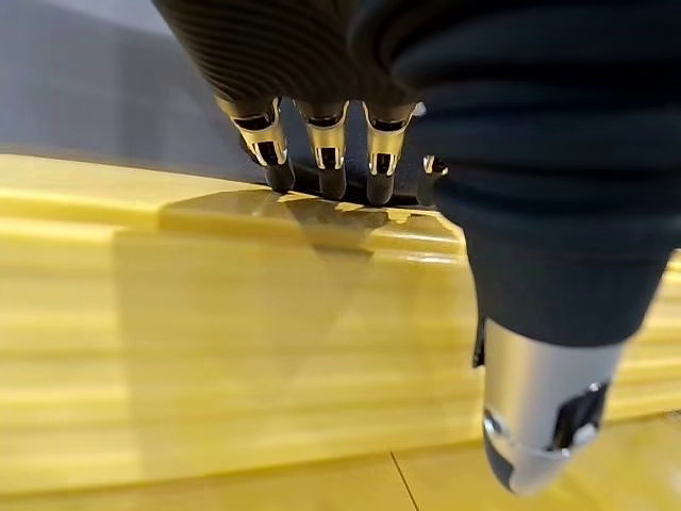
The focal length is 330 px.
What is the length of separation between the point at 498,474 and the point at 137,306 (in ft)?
0.389

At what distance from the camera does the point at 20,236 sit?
96mm

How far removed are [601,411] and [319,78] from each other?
9.9cm

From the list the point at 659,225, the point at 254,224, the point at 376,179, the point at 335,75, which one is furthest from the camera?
the point at 376,179

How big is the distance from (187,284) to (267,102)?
0.218ft

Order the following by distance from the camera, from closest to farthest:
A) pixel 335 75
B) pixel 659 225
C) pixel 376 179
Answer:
1. pixel 659 225
2. pixel 335 75
3. pixel 376 179

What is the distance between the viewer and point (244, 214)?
0.114 meters

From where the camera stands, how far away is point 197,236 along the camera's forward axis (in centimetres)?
11.0

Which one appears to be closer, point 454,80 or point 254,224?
point 454,80

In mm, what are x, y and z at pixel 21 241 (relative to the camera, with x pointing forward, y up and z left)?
(96, 10, 95)

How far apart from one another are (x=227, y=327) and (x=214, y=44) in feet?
0.287

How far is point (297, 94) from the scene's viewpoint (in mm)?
91

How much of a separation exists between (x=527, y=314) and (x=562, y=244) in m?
0.016

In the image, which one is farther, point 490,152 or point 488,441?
point 488,441

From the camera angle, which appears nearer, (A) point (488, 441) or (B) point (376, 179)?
(A) point (488, 441)

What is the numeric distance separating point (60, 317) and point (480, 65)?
133mm

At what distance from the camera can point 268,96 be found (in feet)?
0.315

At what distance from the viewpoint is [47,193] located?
0.096m

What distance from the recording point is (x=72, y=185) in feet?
0.356

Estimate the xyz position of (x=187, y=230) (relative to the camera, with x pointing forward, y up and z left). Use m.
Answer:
(0.108, 0.014, 0.052)

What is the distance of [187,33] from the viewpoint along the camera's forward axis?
7.1 cm

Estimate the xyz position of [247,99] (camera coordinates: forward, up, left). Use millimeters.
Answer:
(98, 52, 30)

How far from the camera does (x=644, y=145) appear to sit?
0.044 m
